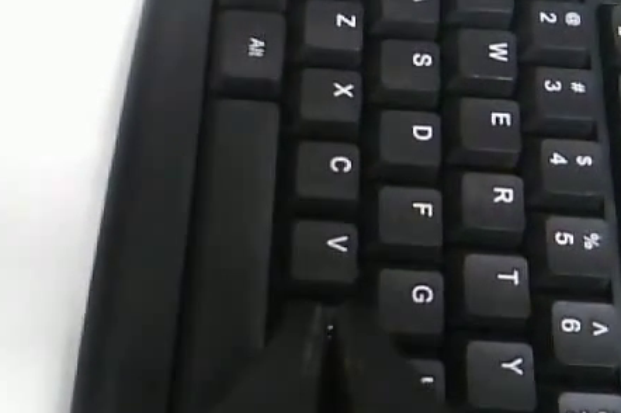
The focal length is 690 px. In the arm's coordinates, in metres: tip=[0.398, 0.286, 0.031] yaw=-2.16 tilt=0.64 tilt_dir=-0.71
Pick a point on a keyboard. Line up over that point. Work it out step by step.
Keyboard: at (420, 70)
Spot straight below the gripper: (315, 389)
Error right in the image ~ 0.025 m
Error up in the image ~ 0.074 m
Image right, in the arm's axes = (cos(yaw), sin(yaw)) = (cos(-2.16), sin(-2.16)) = (-0.556, -0.831)
Image up, in the arm's axes = (-sin(yaw), cos(yaw)) = (0.831, -0.556)
Move = error right * image right + error up * image up = 0.025 * (-0.556, -0.831) + 0.074 * (0.831, -0.556) = (0.048, -0.062) m
New position = tip + move = (0.398, 0.286) + (0.048, -0.062) = (0.446, 0.224) m
Distance to move = sqrt(0.048**2 + (-0.062)**2) = 0.078 m
Lined up to begin with (within 0.02 m)? 0.078 >= 0.02, so no
